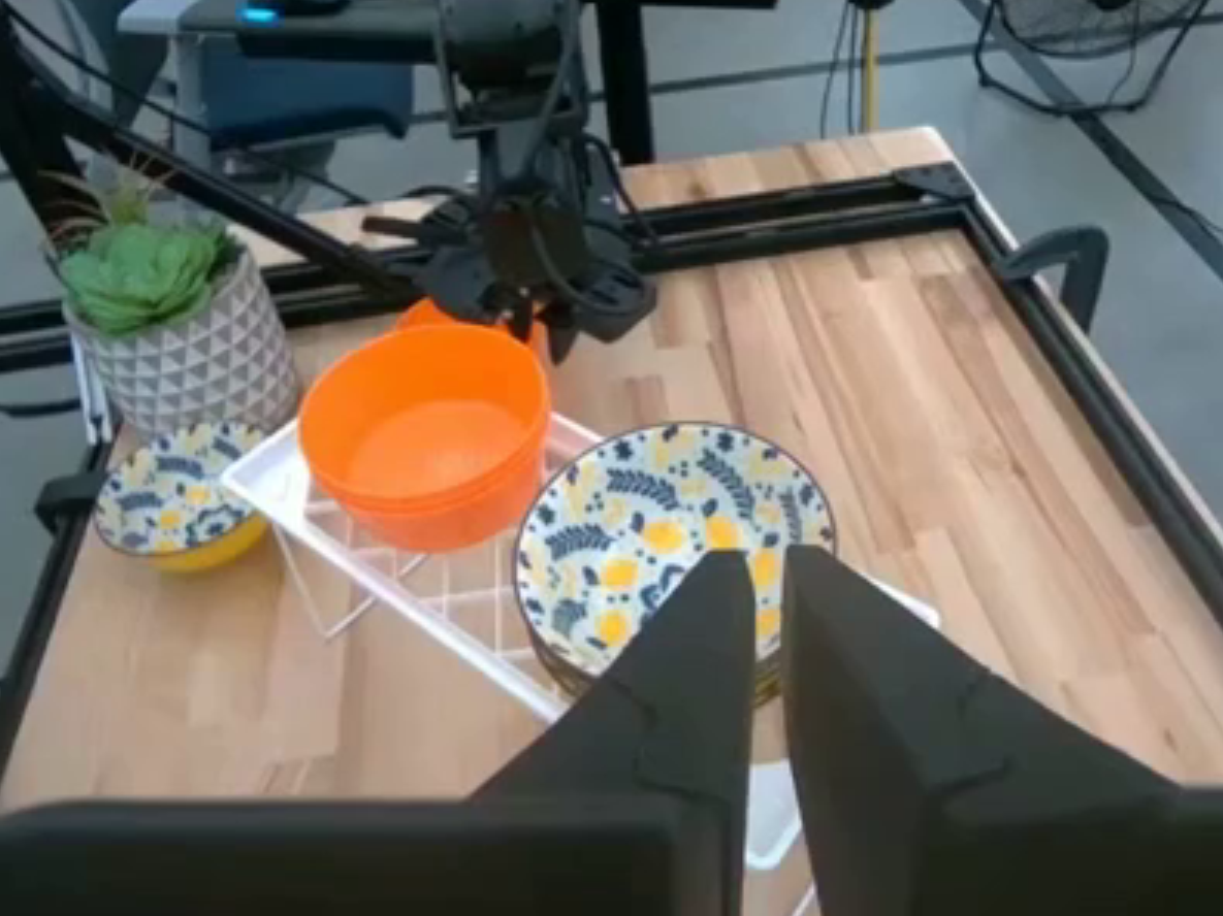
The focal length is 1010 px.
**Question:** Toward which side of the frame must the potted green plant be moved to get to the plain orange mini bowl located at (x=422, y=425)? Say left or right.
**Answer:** right

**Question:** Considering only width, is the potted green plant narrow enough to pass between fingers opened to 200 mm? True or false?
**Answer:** True

